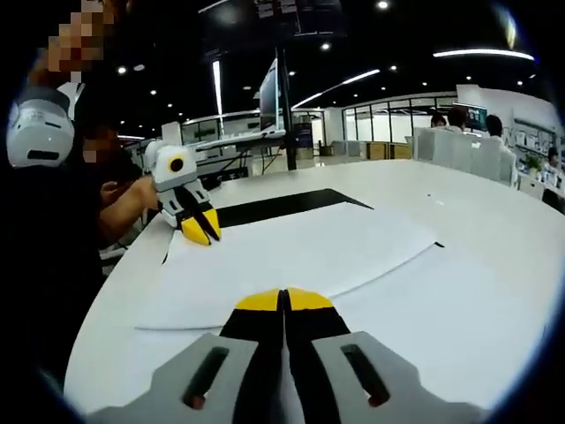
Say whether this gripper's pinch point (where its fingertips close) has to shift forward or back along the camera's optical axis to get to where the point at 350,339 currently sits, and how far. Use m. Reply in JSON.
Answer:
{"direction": "back", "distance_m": 0.075}

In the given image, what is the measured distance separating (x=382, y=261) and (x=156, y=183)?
31.6cm

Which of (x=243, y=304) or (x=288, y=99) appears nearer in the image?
(x=243, y=304)

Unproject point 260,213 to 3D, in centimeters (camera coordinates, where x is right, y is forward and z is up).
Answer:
(-3.9, 32.1, -0.7)

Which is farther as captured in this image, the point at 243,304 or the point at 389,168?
the point at 389,168

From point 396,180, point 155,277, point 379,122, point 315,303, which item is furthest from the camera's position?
point 379,122

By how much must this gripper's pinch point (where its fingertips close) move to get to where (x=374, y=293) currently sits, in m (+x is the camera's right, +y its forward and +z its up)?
(0.060, -0.006, -0.010)

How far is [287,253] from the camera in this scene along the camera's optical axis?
197 millimetres

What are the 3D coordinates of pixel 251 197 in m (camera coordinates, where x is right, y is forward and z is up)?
(-0.075, 0.429, 0.028)

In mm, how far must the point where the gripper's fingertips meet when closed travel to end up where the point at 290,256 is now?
63

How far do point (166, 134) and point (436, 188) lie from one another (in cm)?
723.9

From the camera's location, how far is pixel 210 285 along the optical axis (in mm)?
153

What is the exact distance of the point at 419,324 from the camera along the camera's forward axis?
8.1 centimetres

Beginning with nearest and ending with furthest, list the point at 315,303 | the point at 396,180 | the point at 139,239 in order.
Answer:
the point at 315,303 < the point at 139,239 < the point at 396,180

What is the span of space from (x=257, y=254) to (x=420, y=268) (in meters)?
0.17

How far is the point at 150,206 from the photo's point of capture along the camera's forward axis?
28.7 cm

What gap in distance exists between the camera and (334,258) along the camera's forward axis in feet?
0.58

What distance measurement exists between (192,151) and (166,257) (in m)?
0.17

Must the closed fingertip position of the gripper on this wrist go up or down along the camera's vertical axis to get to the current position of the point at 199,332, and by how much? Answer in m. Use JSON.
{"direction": "down", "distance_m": 0.032}

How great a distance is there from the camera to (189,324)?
10.7 cm

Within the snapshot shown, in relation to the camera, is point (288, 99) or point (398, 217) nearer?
point (398, 217)

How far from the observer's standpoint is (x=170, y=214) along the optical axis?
0.24m

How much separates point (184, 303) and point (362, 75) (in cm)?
514.5

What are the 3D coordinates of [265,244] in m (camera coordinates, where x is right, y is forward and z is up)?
(-0.022, 0.221, -0.042)

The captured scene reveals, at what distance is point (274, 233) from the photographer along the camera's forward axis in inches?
9.67

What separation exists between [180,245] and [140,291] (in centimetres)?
9.5

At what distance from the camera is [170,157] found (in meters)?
0.24
